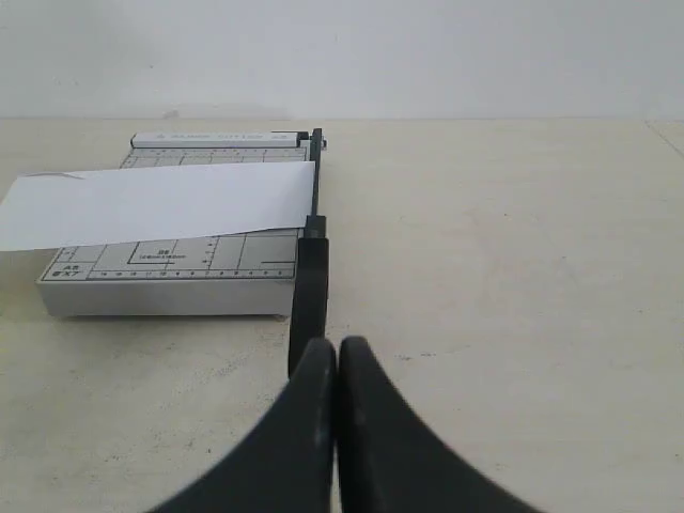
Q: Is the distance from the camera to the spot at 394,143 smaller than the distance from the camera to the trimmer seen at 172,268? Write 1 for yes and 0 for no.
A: 0
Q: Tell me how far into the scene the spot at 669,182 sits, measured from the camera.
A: It's 52.1 centimeters away.
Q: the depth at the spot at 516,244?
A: I'd say 44.1 centimeters.
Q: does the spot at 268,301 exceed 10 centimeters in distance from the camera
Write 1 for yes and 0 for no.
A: 1
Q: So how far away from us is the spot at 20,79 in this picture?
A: Looks like 66.1 centimeters.
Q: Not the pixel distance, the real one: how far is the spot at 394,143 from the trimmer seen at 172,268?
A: Somewhere around 32.8 centimeters.
